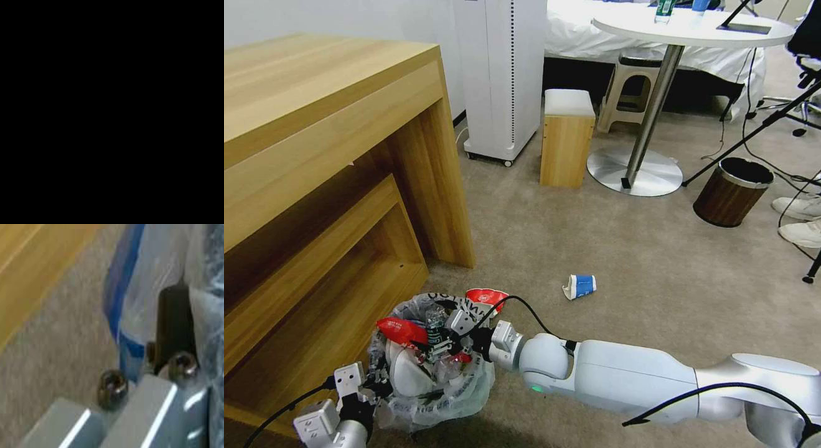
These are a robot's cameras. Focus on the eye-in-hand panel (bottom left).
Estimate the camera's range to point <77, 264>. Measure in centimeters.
44.8 centimeters
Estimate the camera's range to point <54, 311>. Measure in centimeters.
42.4 centimeters
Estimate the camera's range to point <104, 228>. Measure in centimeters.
47.3 centimeters
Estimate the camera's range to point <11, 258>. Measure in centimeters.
35.4 centimeters
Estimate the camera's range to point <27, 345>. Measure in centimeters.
41.1 centimeters
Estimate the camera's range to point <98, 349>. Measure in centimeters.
40.7 centimeters
